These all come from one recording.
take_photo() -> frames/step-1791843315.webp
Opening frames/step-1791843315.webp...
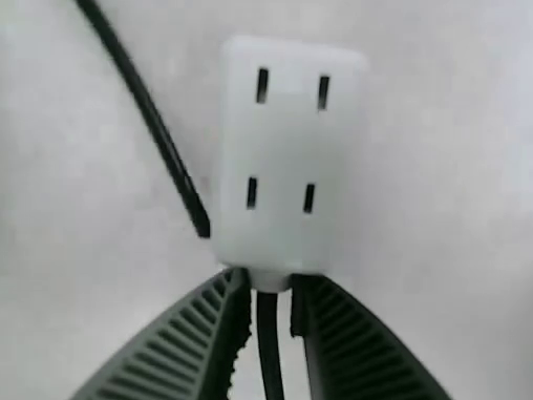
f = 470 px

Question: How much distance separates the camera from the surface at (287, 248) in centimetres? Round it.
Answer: 14 centimetres

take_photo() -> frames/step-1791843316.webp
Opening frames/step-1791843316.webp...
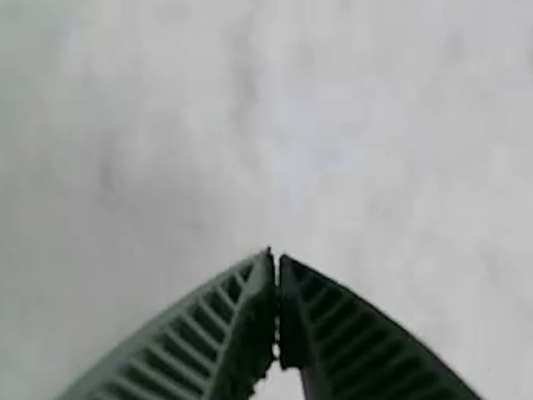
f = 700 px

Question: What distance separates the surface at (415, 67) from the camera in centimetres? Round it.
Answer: 16 centimetres

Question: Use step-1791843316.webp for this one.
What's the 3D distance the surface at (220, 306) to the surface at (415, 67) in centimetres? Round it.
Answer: 8 centimetres

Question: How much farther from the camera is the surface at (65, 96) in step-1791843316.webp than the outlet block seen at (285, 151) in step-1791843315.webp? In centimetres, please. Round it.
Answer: 5 centimetres

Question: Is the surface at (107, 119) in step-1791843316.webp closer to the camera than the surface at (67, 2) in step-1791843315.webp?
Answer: No

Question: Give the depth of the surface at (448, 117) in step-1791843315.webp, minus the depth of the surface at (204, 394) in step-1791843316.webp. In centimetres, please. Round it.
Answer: 4 centimetres

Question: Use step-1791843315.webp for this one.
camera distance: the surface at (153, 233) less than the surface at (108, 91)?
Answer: No

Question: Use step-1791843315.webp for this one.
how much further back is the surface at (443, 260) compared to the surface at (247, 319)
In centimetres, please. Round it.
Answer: 3 centimetres

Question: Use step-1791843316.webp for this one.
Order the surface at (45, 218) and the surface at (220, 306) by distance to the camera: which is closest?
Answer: The surface at (220, 306)

